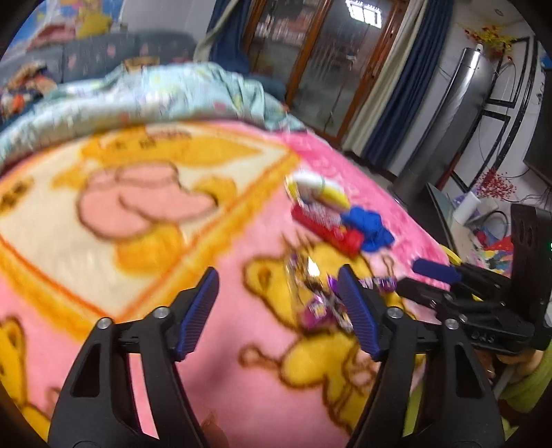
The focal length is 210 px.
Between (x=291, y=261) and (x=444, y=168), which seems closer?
(x=291, y=261)

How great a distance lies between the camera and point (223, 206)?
0.800 ft

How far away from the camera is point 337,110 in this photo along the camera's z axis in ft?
7.27

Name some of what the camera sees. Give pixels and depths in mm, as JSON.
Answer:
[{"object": "wrappers", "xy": [321, 300], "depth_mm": 165}]

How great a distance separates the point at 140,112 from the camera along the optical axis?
0.31 meters

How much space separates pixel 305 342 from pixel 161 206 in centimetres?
20.1

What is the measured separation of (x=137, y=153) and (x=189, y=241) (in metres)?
0.20

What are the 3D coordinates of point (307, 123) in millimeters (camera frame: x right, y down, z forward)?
(398, -1219, 2490)

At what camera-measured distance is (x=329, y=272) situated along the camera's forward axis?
220 mm

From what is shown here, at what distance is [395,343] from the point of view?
0.186 ft

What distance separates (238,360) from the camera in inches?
5.11

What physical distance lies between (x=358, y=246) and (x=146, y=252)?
225 mm

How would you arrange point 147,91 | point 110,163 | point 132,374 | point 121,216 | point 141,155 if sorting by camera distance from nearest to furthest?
point 132,374
point 121,216
point 110,163
point 141,155
point 147,91

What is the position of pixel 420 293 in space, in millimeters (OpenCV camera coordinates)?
(117, 60, 135)

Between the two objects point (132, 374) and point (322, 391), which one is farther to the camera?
point (322, 391)

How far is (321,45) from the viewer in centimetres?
182.7

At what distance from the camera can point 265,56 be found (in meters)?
2.13

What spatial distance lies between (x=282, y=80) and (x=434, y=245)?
260.7cm
